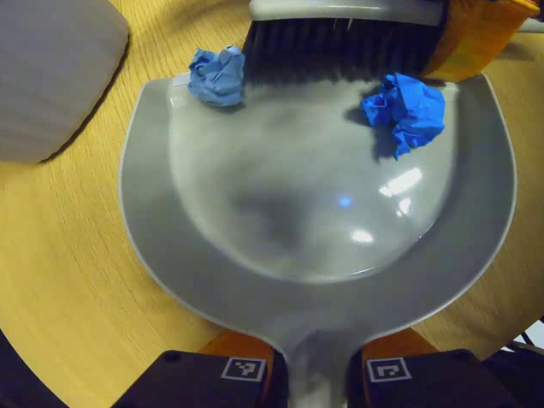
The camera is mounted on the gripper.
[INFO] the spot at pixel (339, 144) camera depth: 15.5 cm
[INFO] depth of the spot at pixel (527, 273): 13.9 cm
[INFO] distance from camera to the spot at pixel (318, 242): 15.4 cm
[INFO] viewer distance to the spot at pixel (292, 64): 15.4 cm
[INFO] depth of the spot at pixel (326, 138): 15.6 cm
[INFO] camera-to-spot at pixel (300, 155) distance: 15.9 cm
